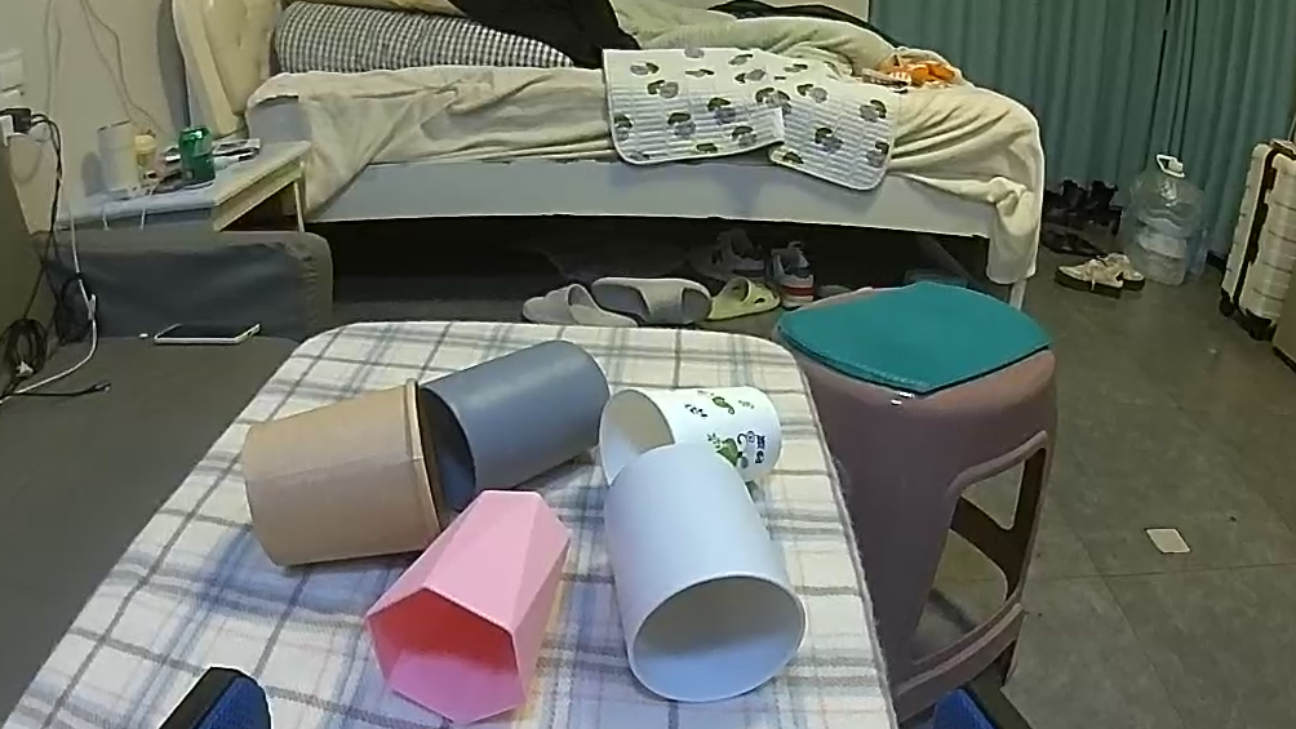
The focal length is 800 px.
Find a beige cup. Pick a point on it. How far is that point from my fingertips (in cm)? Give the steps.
Where the fingertips would meet: pixel (606, 669), depth ≈ 12.9 cm
Beige cup: pixel (334, 481), depth ≈ 35.0 cm
Forward = object depth - fingertip depth = 35.0 - 12.9 = 22.1 cm
Right of the fingertips ≈ -12.2 cm
Down from the fingertips ≈ -2.2 cm
Total distance = sqrt(forward^2 + right^2 + down^2) = sqrt(22.1^2 + (-12.2)^2 + (-2.2)^2) = 25.3 cm
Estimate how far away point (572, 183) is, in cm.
177.6
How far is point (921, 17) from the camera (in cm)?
284.8
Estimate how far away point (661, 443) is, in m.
0.400
